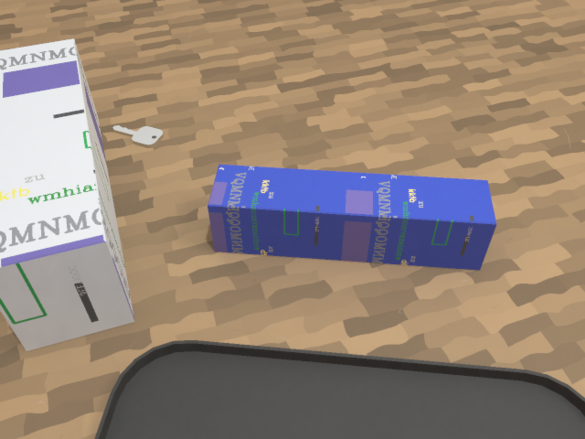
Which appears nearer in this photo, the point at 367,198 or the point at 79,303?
the point at 79,303

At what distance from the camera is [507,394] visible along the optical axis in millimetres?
317

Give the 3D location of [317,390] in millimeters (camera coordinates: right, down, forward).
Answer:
(14, 95, 319)

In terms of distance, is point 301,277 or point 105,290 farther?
point 301,277

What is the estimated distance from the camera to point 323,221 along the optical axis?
36.0 centimetres

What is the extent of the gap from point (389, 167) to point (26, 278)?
10.72 inches

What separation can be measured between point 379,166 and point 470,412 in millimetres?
205

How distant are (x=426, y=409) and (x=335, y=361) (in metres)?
0.055

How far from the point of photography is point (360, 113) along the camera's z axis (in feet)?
1.642

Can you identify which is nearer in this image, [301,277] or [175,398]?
[175,398]

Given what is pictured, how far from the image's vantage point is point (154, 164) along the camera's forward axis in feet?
1.495

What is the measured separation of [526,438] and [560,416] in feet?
0.080

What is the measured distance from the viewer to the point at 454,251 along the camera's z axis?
368 mm

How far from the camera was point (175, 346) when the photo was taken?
1.086 ft

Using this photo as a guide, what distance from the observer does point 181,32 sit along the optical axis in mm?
600

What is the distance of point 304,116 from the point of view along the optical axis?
498 millimetres

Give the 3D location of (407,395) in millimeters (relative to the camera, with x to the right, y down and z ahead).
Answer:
(63, 96, 316)
